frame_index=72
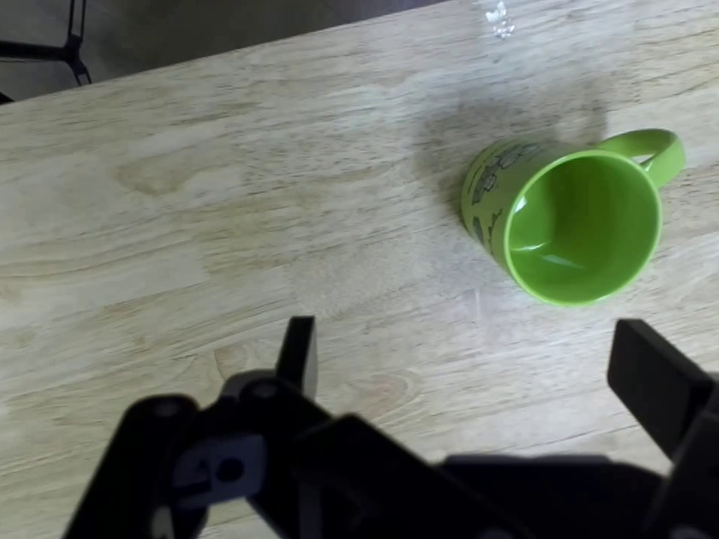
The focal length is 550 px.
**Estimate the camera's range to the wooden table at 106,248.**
36.7 centimetres.

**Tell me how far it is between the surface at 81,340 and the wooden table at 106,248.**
7.3 centimetres.

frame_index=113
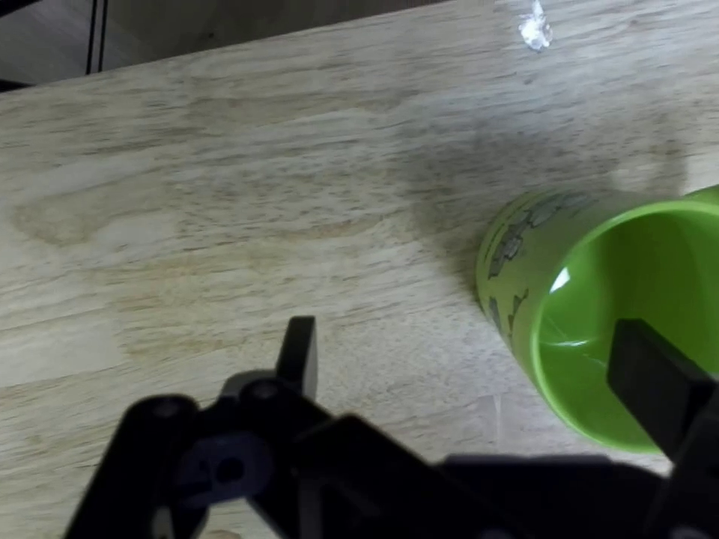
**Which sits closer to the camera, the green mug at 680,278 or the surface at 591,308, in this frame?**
The green mug at 680,278.

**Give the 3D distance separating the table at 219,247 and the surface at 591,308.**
18.3 centimetres.

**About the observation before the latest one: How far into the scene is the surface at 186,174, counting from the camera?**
35.5 centimetres.

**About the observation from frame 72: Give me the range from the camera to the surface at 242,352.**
39.9 centimetres.

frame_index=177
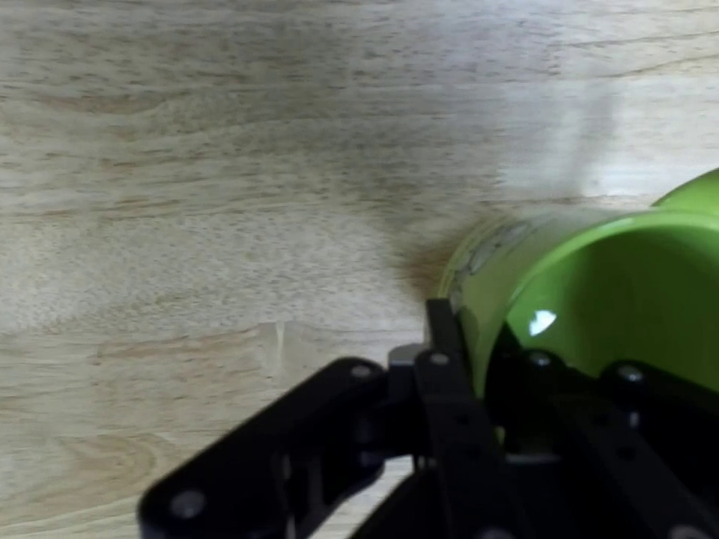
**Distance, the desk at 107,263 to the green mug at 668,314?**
22.7 centimetres.

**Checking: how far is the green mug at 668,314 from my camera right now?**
19.2 centimetres.

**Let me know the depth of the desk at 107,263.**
24.4 centimetres.

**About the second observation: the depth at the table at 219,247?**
26.7 centimetres.

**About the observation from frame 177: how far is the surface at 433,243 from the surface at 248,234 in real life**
8.3 centimetres.

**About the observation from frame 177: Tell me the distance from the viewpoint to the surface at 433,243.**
24.8 centimetres.

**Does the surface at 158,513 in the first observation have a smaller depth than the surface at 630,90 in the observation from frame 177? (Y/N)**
Y.

